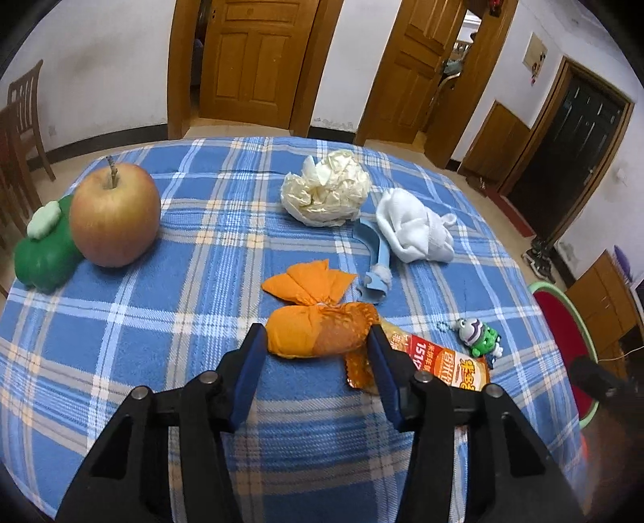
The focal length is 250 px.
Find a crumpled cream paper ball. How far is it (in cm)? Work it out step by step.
Pixel: (325, 193)
Endpoints: (280, 199), (370, 182)
Size in pixels = √((370 - 280)² + (199 - 182)²) = 92 px
Physical size ≈ 6.8 cm
Distance from the camera = focal length · physical size / size in pixels = 250 · 6.8 / 92 = 18.5 cm
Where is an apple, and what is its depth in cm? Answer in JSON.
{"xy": [114, 215], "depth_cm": 9.9}
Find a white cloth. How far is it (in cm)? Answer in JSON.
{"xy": [414, 231], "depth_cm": 16.2}
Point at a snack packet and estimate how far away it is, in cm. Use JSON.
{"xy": [442, 368], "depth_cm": 11.6}
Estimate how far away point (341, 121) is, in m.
1.53
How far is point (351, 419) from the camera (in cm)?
10.9
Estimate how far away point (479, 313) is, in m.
0.18
